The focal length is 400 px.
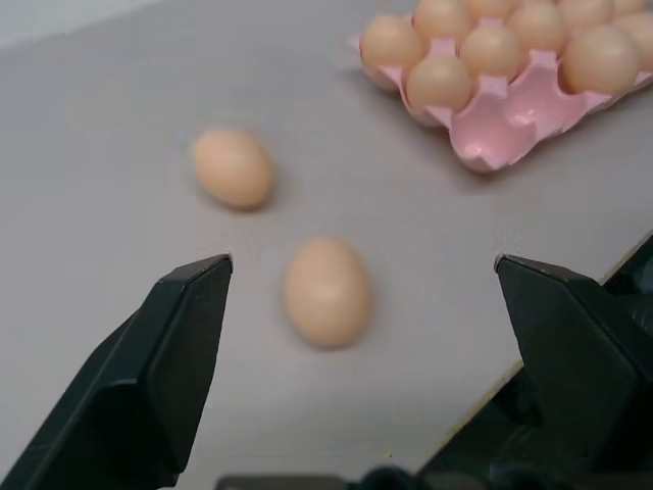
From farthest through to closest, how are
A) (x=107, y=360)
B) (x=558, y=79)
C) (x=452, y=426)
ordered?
(x=558, y=79)
(x=452, y=426)
(x=107, y=360)

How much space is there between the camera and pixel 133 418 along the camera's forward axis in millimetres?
60

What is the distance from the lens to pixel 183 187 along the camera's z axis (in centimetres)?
22.6

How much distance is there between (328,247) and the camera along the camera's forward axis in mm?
182

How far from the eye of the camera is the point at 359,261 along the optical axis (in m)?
0.19

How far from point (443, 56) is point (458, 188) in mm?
78

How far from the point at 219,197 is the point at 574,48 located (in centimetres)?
23.3

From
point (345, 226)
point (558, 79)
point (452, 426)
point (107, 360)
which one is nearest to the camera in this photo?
point (107, 360)

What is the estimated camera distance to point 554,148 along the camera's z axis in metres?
0.26

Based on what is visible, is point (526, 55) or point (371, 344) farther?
point (526, 55)

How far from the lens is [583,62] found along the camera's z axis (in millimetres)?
239

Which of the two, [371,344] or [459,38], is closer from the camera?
[371,344]

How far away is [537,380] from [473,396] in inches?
3.89

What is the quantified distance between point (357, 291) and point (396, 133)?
0.428ft

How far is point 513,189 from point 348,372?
0.15 metres

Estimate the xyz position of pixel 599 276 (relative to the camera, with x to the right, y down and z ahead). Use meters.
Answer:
(0.143, 0.016, 0.207)

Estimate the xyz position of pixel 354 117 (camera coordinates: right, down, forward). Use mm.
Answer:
(18, -85, 264)

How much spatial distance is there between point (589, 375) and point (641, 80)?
269mm

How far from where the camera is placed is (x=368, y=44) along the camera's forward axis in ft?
0.83

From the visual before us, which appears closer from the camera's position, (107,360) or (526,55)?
(107,360)

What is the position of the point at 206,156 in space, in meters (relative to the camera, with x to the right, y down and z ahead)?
(-0.061, -0.045, 0.202)

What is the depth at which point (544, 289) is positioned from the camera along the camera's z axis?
0.270 feet

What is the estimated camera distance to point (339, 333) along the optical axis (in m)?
0.17
